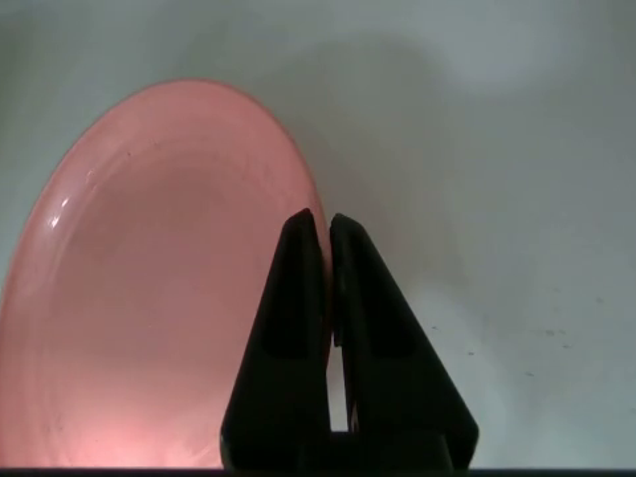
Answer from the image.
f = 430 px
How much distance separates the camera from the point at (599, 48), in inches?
6.1 inches

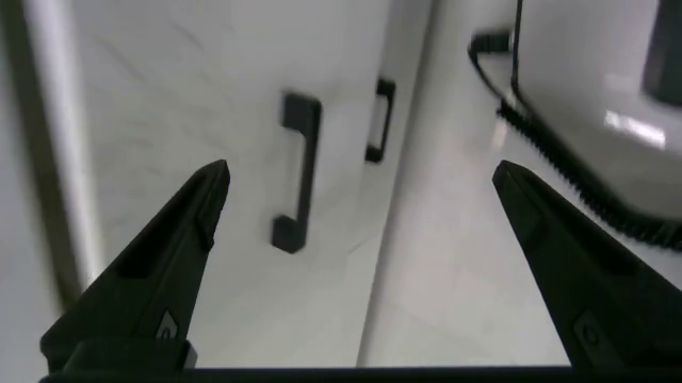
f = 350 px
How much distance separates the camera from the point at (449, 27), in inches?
17.8 inches

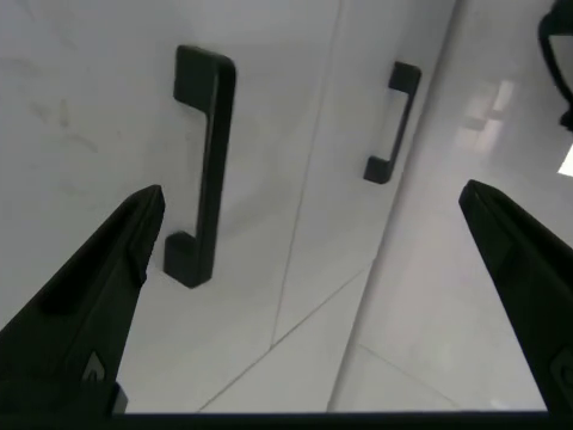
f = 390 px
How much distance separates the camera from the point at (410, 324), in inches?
22.6 inches

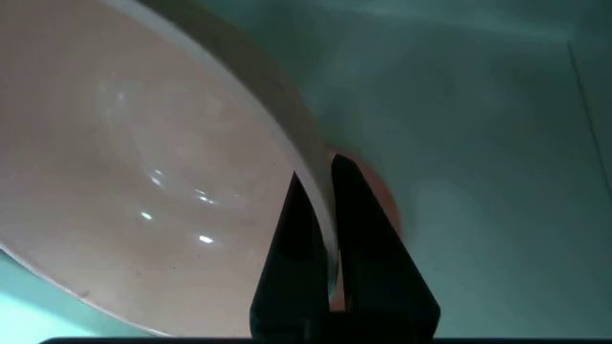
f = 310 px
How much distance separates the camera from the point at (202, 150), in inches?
5.9 inches

